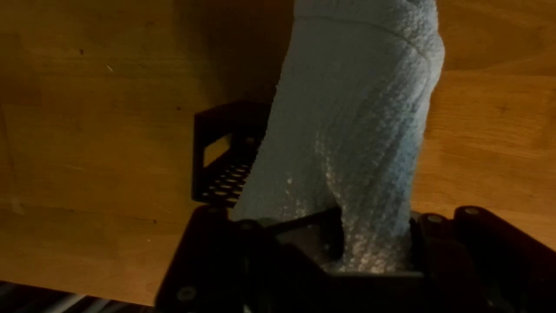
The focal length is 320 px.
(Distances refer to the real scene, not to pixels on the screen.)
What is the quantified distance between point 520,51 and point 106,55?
0.476 meters

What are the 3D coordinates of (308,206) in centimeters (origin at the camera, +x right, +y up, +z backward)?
(1.2, -2.0, -13.3)

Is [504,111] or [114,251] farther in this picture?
[114,251]

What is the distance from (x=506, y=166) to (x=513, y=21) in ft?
0.513

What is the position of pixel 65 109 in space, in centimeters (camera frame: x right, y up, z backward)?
(-29.2, 6.7, -43.5)

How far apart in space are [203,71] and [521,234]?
356 millimetres

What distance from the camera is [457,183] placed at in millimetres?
380

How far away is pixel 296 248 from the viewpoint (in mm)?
99

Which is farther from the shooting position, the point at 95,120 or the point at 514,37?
the point at 95,120

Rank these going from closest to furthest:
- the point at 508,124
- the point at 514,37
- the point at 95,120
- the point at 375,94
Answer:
the point at 375,94
the point at 514,37
the point at 508,124
the point at 95,120

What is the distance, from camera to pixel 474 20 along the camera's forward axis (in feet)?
1.080

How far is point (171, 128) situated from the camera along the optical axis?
1.372 feet

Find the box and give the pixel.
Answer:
[223,119]

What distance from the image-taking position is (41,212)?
487mm

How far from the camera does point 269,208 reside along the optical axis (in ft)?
0.459

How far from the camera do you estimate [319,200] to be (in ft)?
0.429

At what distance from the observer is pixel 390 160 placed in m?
0.119

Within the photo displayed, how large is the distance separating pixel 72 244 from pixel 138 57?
31.3 centimetres
